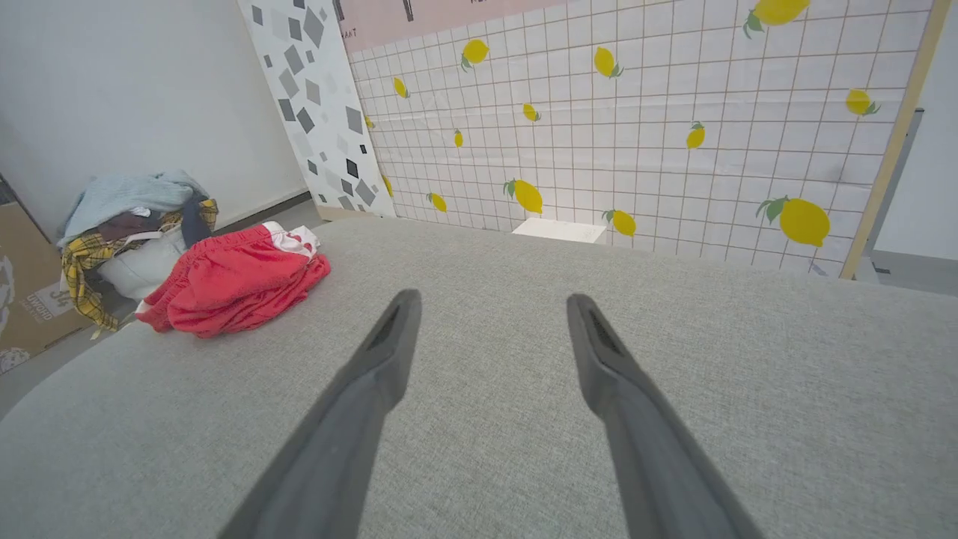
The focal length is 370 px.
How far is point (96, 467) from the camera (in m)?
0.252
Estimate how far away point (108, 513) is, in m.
0.221
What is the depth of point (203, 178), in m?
1.670
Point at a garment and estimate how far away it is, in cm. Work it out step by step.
Location: (248, 272)
Edge pixels: (218, 236), (243, 330)
Size in the image = sqrt((243 - 218)**2 + (330 - 236)**2) = 97 px
Actual size ~ 9.4 cm
Distance from the camera = focal length * actual size / size in the image = 370 * 9.4 / 97 = 35.9 cm
